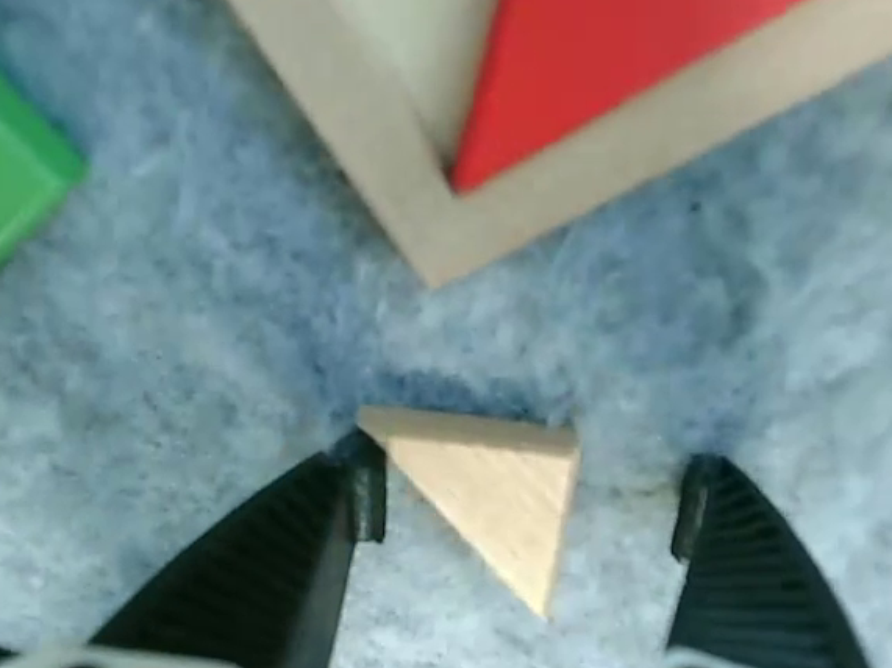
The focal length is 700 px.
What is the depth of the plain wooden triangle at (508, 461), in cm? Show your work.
True size ≈ 2.1 cm
Edges: (446, 519), (547, 426)
Size in pixels = √((547 - 446)² + (519 - 426)²) = 137 px
Depth = focal length · true size / size in pixels = 700 · 2.1 / 137 = 10.7 cm
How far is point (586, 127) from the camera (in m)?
0.080
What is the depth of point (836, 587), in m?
0.126
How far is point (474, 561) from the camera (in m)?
0.130
